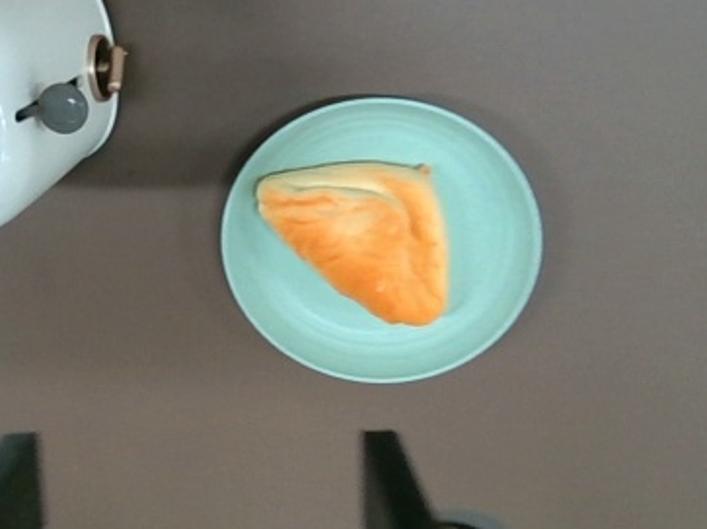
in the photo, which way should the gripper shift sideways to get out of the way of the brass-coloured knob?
Right
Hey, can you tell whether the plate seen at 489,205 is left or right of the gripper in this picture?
Right
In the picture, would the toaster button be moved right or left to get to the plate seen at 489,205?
Right
